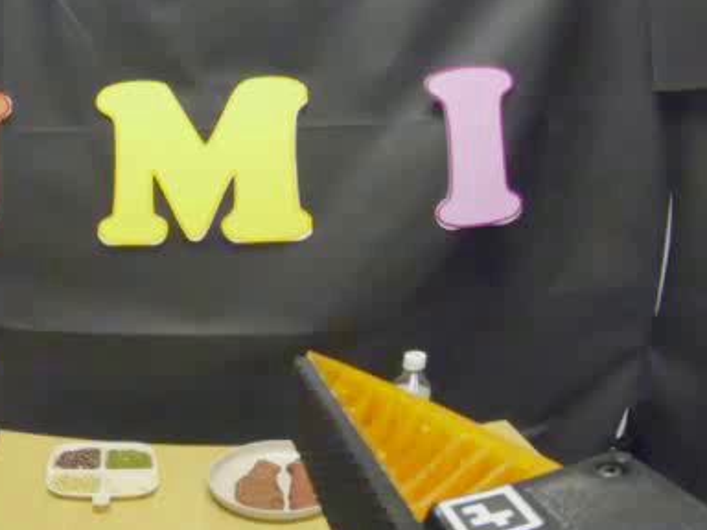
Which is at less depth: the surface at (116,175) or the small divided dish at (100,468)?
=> small divided dish at (100,468)
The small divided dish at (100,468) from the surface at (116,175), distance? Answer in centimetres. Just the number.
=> 54.8
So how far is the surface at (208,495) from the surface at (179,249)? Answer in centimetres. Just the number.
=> 46.5
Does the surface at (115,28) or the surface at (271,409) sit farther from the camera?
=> surface at (271,409)
